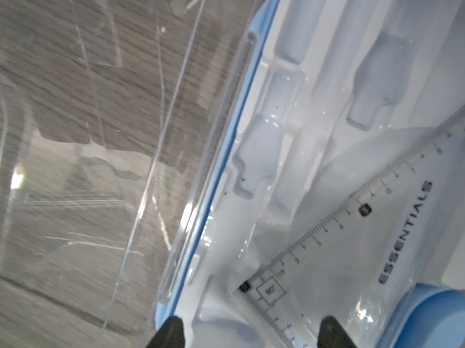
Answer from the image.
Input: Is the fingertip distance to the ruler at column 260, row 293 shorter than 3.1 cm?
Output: yes
